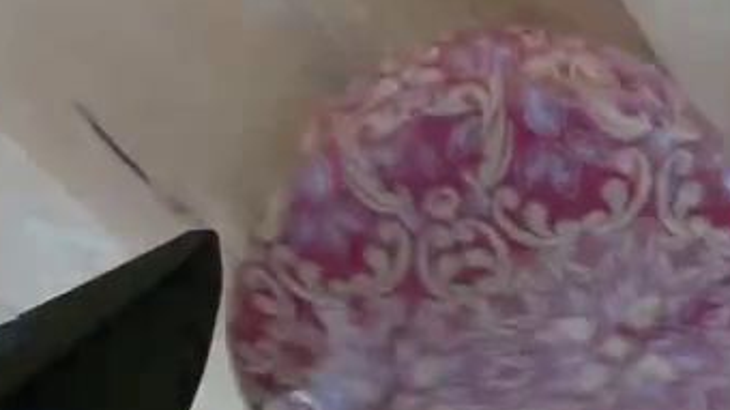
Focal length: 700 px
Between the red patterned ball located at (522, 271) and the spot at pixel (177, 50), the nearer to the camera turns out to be the red patterned ball located at (522, 271).
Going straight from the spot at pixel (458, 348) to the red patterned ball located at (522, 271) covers 1.2 cm.
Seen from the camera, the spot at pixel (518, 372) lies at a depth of 7.9 cm.
